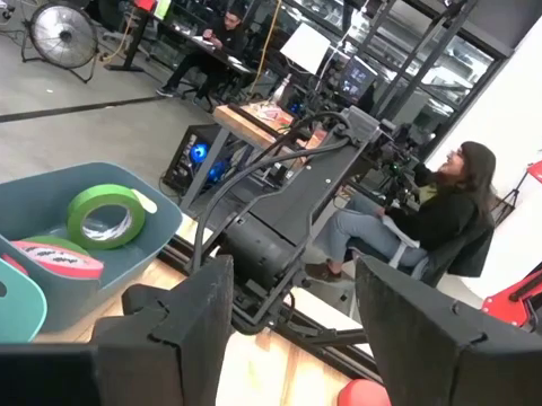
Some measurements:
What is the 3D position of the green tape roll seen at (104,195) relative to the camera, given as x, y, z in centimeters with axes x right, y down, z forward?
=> (-24.3, -1.7, 55.8)
